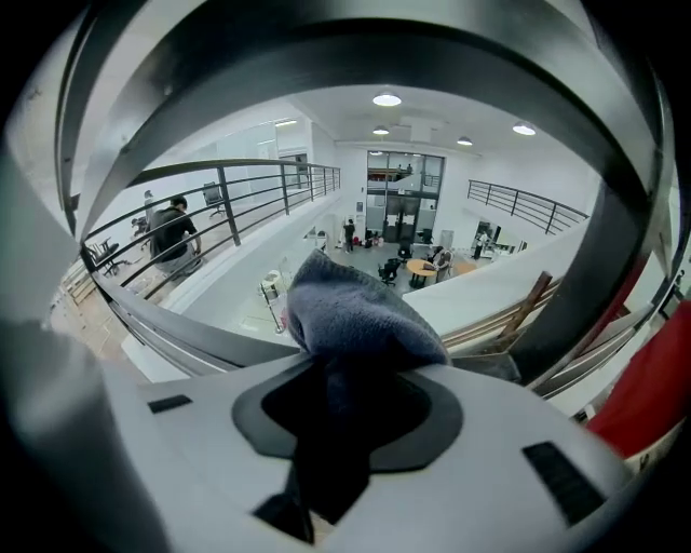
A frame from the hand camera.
Depth to pixel <244, 149>, please.
=> 13.4 ft.
Depth to pixel <454, 237>, please.
=> 25.4 ft.
Depth to pixel <339, 143>, please.
=> 20.8 ft.
Depth to pixel <336, 173>, please.
=> 21.7 ft.
Depth to pixel <381, 224>, please.
=> 28.1 ft.
Depth to pixel <367, 175>, please.
=> 23.7 ft.
Check whether the distance from the camera to pixel <337, 241> exceeds 10 ft.
=> Yes.
Report the point-to-point distance between pixel <337, 241> and pixel <339, 143>.
=> 15.9 ft.
